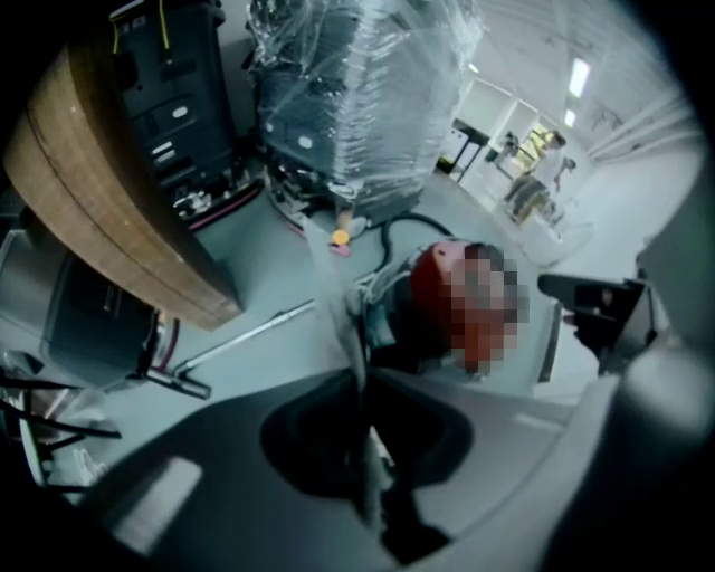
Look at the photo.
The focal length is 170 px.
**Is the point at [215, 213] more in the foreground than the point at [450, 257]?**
no

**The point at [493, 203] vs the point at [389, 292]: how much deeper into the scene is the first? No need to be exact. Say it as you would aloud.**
one hundred seventy-one centimetres

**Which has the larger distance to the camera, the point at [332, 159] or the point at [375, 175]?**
the point at [375, 175]

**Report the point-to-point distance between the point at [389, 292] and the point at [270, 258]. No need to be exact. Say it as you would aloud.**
fifty-five centimetres

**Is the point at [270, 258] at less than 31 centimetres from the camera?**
no

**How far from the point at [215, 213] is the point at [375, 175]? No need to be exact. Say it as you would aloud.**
seventy-five centimetres

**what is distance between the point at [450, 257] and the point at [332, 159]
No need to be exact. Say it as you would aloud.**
forty-five centimetres

